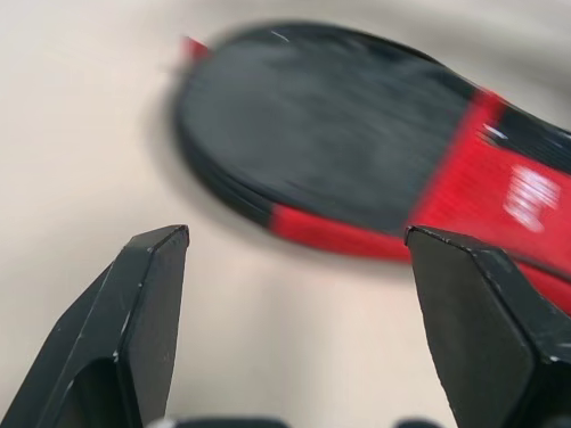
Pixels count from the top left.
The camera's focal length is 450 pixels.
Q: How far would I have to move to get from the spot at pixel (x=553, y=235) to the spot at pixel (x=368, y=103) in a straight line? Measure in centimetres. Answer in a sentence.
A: The segment joining the spot at pixel (x=553, y=235) and the spot at pixel (x=368, y=103) has a length of 11.8 cm.
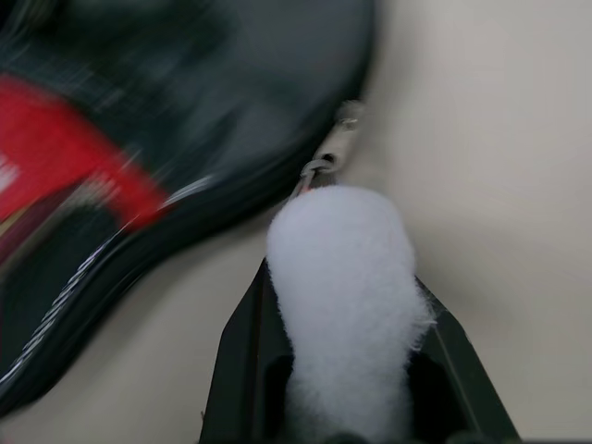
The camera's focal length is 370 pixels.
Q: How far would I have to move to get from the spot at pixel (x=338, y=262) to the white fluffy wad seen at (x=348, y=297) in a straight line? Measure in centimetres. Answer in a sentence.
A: The segment joining the spot at pixel (x=338, y=262) and the white fluffy wad seen at (x=348, y=297) has a length of 0.6 cm.
